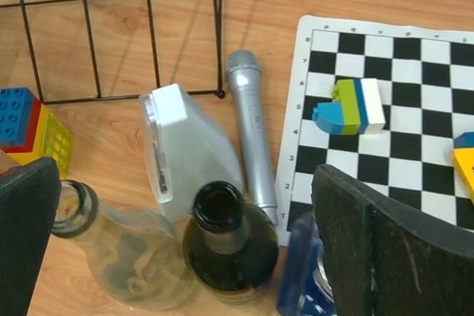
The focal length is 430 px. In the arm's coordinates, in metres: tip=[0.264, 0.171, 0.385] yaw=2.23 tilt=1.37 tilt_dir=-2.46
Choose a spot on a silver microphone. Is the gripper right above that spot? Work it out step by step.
Silver microphone: pixel (243, 70)
Where the gripper would land: (209, 227)
Offset right in the picture ~ 0.020 m
Offset up in the picture ~ 0.260 m
Picture right, in the arm's axes = (cos(yaw), sin(yaw)) = (cos(2.23), sin(2.23)) = (-0.612, 0.790)
Picture up, in the arm's axes = (-sin(yaw), cos(yaw)) = (-0.790, -0.612)
Move = offset right * picture right + offset up * picture up = 0.020 * (-0.612, 0.790) + 0.260 * (-0.790, -0.612) = (-0.218, -0.143) m
New position = tip + move = (0.264, 0.171) + (-0.218, -0.143) = (0.046, 0.028) m
Length of the move = sqrt((-0.218)**2 + (-0.143)**2) = 0.261 m
Lined up (within 0.02 m)? 0.261 >= 0.02, so no
